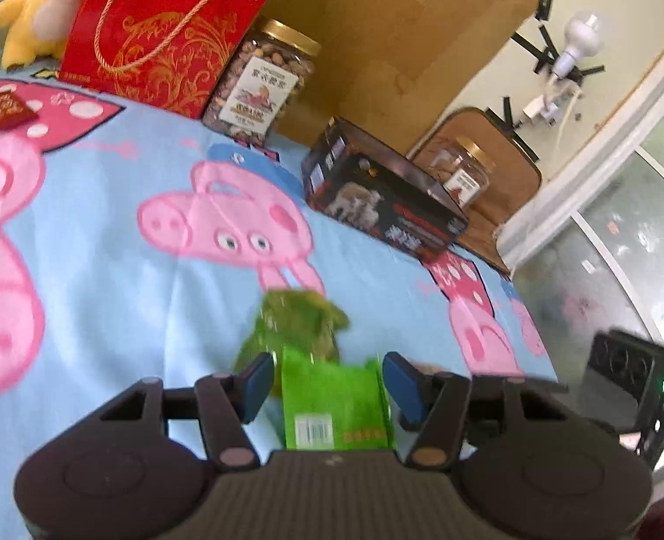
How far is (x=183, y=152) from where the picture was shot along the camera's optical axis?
27.7 centimetres

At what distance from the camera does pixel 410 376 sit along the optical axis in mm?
109

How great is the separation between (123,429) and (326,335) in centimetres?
16.6

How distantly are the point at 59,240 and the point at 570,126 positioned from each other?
920 mm

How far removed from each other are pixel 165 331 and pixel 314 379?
91 millimetres

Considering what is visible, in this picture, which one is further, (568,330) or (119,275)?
(568,330)

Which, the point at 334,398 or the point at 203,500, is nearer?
the point at 203,500

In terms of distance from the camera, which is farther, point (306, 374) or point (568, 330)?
point (568, 330)

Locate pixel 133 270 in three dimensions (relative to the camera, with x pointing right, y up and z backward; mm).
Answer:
(-120, 1, -171)

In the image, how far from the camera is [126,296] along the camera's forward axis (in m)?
0.158

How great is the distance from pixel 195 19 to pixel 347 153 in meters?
0.228

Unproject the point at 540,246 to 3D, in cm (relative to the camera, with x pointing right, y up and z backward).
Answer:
(53.6, 6.6, -71.4)

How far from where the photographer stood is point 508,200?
710mm

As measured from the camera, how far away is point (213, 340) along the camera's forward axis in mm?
177

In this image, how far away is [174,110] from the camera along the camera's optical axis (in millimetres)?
323

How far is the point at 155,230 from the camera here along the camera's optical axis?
20.0 centimetres

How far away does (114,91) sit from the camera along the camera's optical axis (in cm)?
27.3

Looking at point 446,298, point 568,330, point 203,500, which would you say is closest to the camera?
point 203,500

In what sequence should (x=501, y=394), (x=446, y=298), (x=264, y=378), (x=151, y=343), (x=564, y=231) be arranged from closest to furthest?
1. (x=501, y=394)
2. (x=264, y=378)
3. (x=151, y=343)
4. (x=446, y=298)
5. (x=564, y=231)

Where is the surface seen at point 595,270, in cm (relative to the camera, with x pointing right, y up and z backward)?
(61.1, 0.8, -57.5)

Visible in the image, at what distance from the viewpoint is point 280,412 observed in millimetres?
174

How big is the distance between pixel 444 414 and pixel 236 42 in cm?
37.9

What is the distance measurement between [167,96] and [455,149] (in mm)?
463
